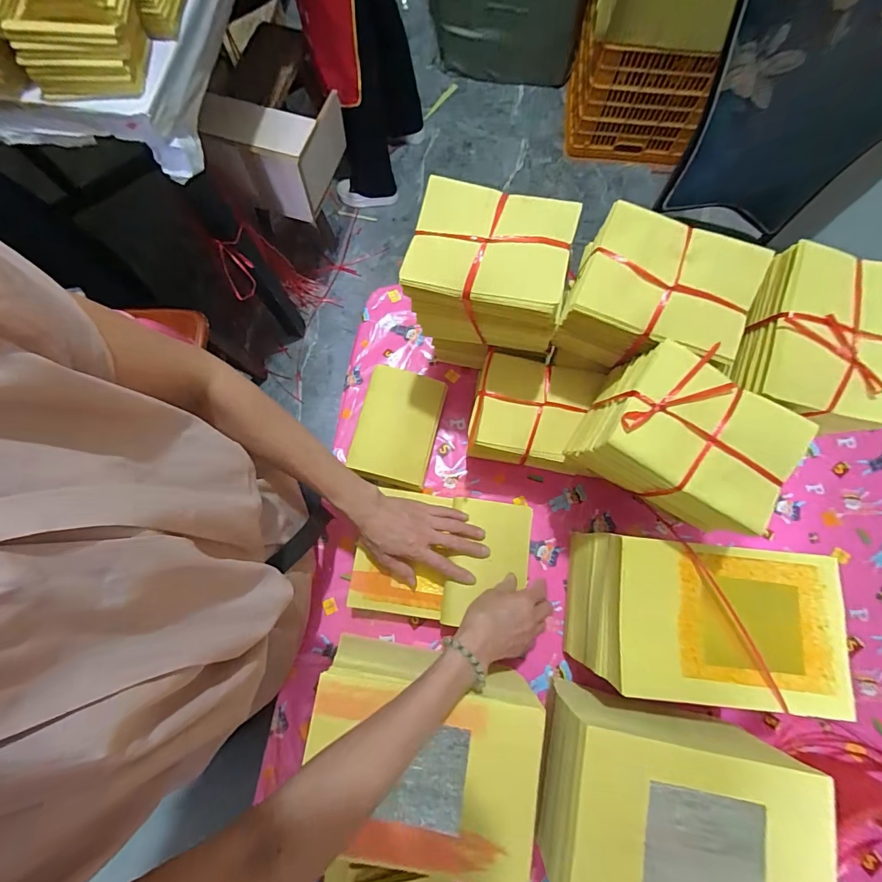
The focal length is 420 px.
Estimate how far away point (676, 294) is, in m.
0.41
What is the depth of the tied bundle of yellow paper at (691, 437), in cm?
43.7
